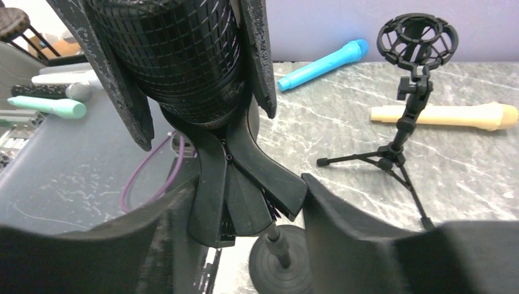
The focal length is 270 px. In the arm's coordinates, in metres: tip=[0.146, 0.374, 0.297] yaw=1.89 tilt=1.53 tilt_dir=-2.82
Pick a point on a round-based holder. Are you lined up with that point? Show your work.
Round-based holder: pixel (276, 280)
Spot straight below the gripper: (254, 179)
Error right in the picture ≈ -0.007 m (measured parallel to the ground, though from here the point appears right of the landing spot)
Error up in the picture ≈ 0.002 m
Picture right, in the arm's axes = (cos(yaw), sin(yaw)) = (cos(1.89), sin(1.89)) = (-0.314, 0.949)
Picture up, in the arm's axes = (-sin(yaw), cos(yaw)) = (-0.949, -0.314)
Move = error right * picture right + error up * picture up = -0.007 * (-0.314, 0.949) + 0.002 * (-0.949, -0.314) = (0.000, -0.007) m
New position = tip + move = (0.146, 0.374) + (0.000, -0.007) = (0.146, 0.367) m
Distance to move = sqrt(0.000^2 + (-0.007)^2) = 0.007 m
Lined up (within 0.02 m)? 0.007 < 0.02, so yes
